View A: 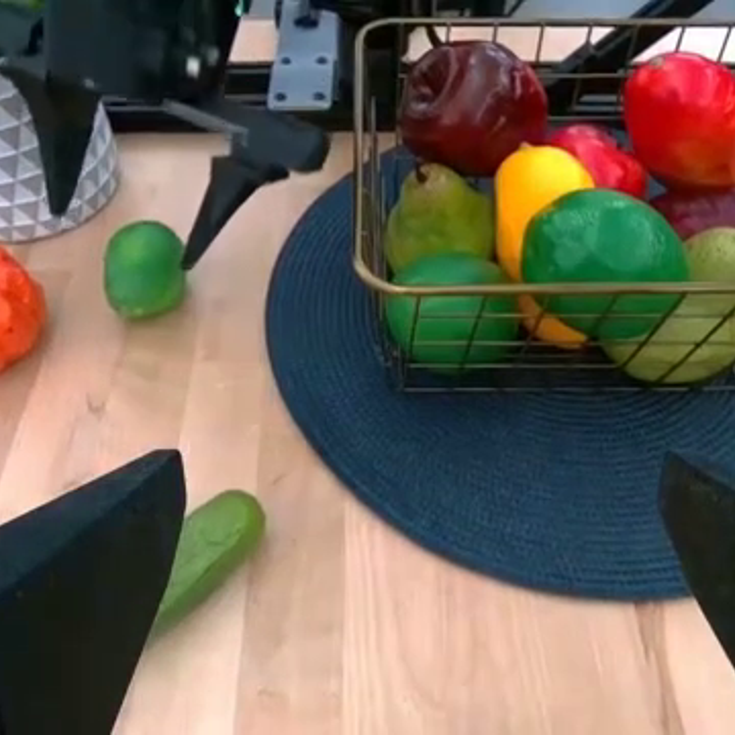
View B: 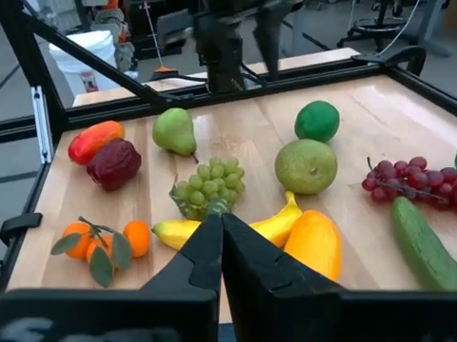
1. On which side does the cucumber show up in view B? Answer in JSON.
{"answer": "right"}
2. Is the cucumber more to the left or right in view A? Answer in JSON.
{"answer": "left"}
